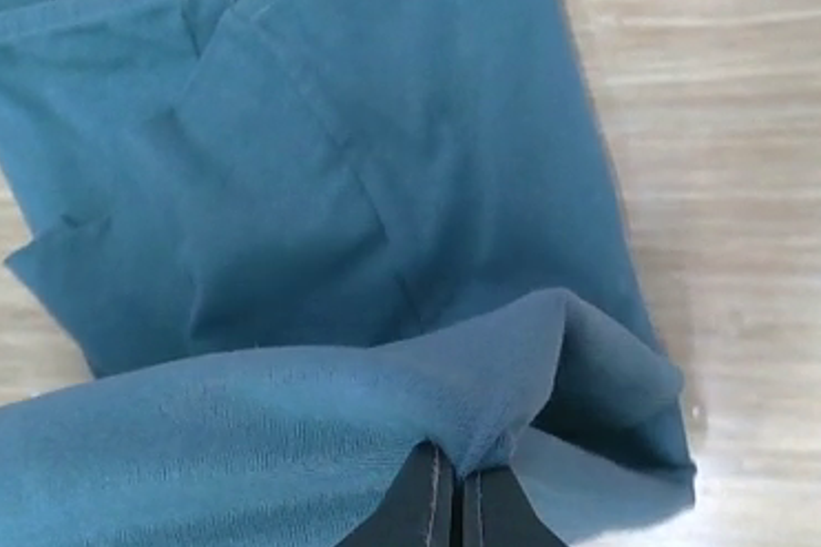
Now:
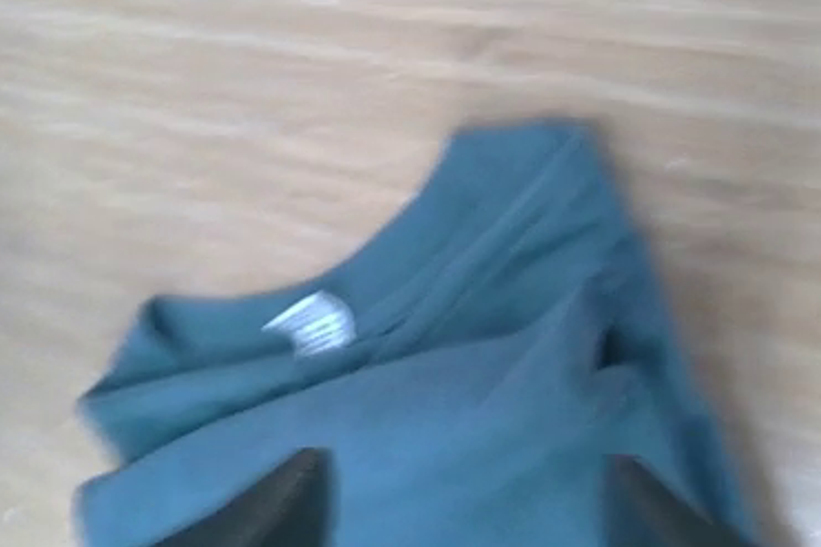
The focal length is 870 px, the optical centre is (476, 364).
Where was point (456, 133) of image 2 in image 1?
out of view
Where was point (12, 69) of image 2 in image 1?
out of view
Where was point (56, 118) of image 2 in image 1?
out of view
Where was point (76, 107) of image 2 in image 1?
out of view
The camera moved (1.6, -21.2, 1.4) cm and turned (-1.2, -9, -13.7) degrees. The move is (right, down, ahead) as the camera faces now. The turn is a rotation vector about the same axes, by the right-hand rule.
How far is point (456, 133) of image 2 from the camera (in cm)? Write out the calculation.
Match in image 1: out of view, so can't triangulate
Depth ≈ 27.6 cm
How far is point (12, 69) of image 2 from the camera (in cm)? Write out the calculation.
Match in image 1: out of view, so can't triangulate
Depth ≈ 37.4 cm
